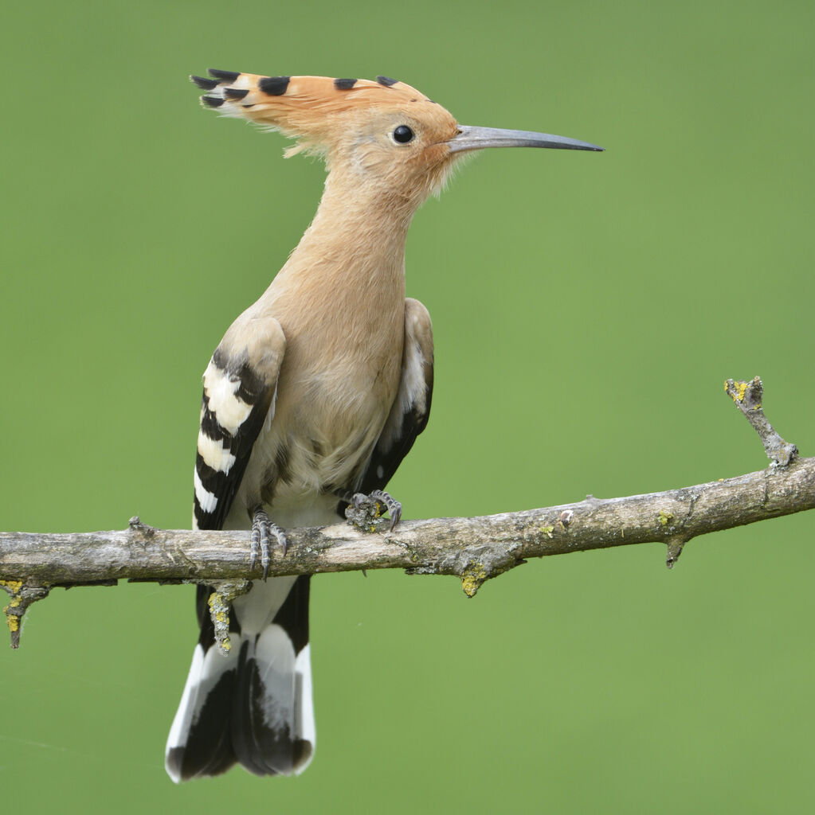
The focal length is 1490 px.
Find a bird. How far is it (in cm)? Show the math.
Pixel: (311, 392)
Edge pixels: (218, 774), (385, 79)
Span in pixels = sqrt((385 - 218)^2 + (774 - 79)^2) = 715 px
Real span ≈ 24.0 cm
Depth = focal length * real span / span in pixels = 1490 * 24.0 / 715 = 50.0 cm
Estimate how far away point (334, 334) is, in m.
0.493
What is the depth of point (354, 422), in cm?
50.5
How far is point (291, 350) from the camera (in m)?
0.497
